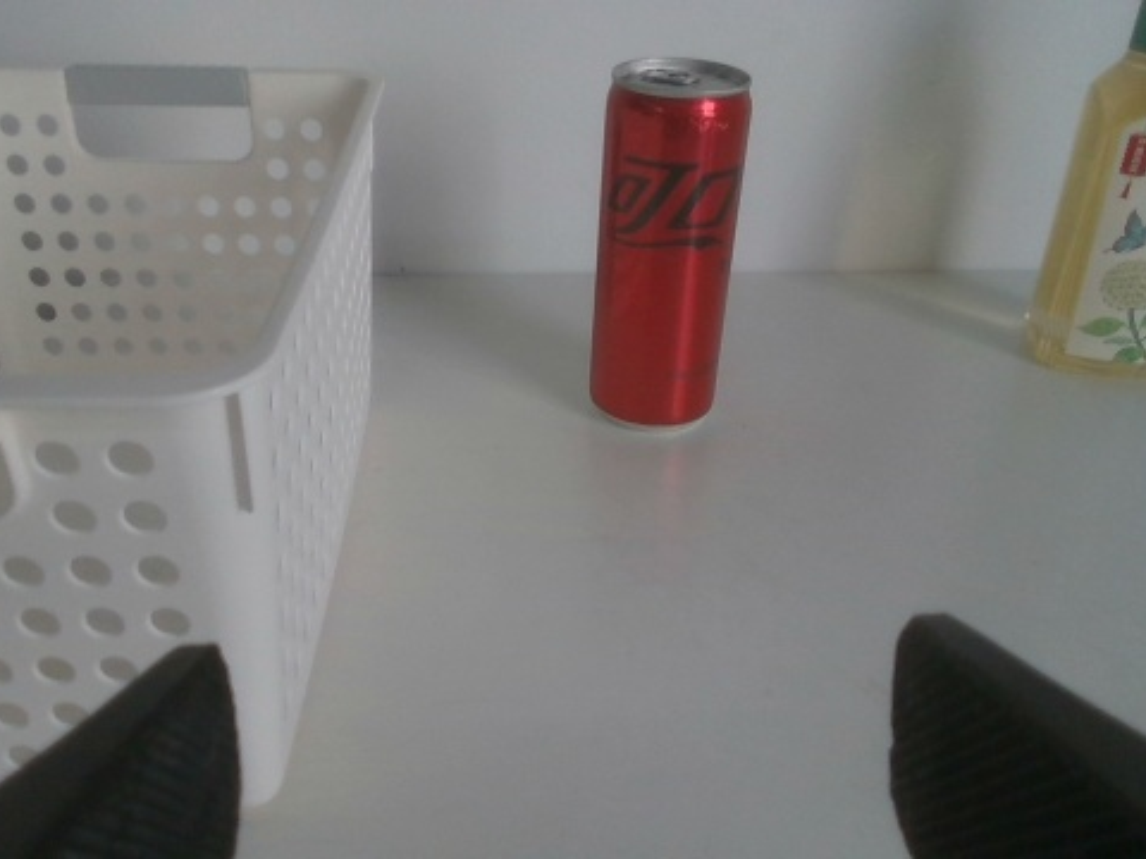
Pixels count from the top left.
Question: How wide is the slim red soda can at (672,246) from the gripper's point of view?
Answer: Roughly 5.3 cm

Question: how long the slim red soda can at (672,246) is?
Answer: Roughly 15.1 cm

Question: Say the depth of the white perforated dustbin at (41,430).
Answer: Roughly 21.8 cm

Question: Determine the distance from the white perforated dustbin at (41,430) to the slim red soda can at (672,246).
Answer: Roughly 25.9 cm

